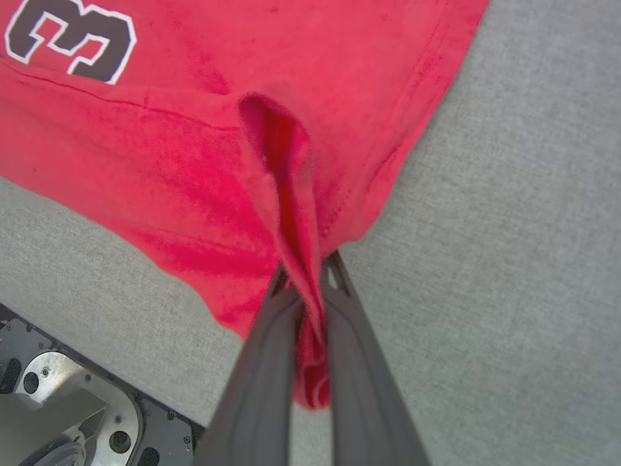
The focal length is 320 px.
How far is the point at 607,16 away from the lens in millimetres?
143

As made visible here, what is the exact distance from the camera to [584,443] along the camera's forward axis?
13.9 centimetres

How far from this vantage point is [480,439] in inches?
5.77

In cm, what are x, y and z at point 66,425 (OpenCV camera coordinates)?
(-26.9, 21.3, 33.4)

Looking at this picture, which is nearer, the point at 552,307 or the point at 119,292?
the point at 552,307

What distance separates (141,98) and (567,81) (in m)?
0.199

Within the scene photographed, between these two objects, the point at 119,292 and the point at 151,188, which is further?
the point at 119,292

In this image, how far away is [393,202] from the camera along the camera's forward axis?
0.148m

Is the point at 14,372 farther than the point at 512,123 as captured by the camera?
Yes

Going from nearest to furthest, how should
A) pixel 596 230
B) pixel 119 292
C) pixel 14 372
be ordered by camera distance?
pixel 596 230 → pixel 119 292 → pixel 14 372

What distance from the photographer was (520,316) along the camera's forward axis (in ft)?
0.467

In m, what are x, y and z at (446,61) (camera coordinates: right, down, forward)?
(0.061, -0.077, 0.141)

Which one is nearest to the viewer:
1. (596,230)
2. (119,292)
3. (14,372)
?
(596,230)

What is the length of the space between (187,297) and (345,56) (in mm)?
141

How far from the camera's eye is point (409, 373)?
149 millimetres

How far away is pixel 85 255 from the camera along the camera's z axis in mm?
173

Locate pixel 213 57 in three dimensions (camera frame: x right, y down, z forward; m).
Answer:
(-0.047, -0.085, 0.150)

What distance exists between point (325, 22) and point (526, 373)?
0.186 meters

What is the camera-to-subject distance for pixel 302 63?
145mm

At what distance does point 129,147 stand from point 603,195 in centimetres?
21.9

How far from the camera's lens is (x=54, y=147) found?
0.513 ft

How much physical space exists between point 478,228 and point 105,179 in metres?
0.181

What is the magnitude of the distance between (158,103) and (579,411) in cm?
23.9
